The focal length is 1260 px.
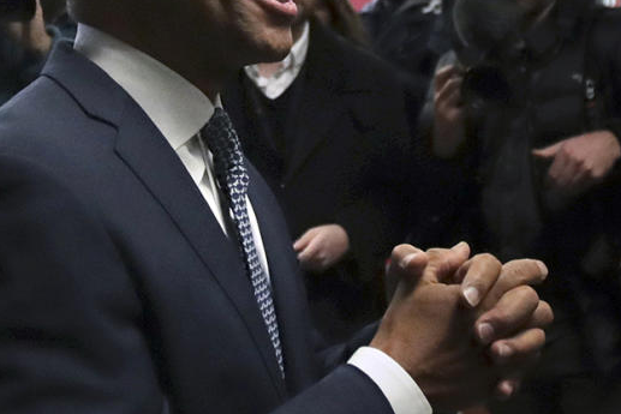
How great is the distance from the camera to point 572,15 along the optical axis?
87.0 inches

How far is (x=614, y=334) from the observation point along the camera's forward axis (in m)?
2.16

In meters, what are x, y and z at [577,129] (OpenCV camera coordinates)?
(0.46, -0.14, 2.17)

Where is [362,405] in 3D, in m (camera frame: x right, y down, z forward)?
(0.04, 0.16, 1.02)

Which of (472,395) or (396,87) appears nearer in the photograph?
(472,395)

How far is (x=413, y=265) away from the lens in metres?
1.08

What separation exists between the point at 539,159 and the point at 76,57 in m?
1.20

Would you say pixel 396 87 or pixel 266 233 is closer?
pixel 266 233

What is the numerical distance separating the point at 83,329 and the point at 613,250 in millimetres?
1382

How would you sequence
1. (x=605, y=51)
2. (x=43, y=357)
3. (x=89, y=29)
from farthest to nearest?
(x=605, y=51) → (x=89, y=29) → (x=43, y=357)

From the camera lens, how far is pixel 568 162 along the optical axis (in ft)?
6.92

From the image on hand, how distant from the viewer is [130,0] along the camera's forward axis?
45.4 inches

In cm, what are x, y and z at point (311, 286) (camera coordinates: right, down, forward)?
(0, 15, 235)

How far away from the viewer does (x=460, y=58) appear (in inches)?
86.9

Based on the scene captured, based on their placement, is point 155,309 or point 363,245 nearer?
point 155,309

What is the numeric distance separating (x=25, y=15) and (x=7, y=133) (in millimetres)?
1535

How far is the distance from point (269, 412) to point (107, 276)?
202mm

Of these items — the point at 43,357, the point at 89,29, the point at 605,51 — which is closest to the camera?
the point at 43,357

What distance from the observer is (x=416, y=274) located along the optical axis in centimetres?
108

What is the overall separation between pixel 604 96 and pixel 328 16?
0.74 metres

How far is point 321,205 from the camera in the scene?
7.77ft

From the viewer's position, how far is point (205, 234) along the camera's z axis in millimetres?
1077

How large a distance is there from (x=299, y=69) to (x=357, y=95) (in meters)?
0.13
